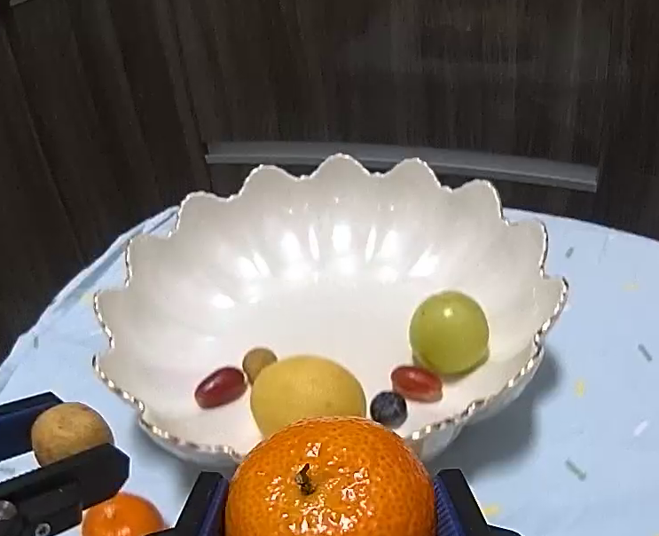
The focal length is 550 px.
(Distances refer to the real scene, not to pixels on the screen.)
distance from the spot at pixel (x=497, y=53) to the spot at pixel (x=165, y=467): 0.585 metres
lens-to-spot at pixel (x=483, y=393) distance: 0.280 metres
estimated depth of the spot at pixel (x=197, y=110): 0.807 metres
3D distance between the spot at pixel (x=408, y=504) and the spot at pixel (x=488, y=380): 0.207 metres
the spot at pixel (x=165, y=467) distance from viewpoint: 0.294 metres
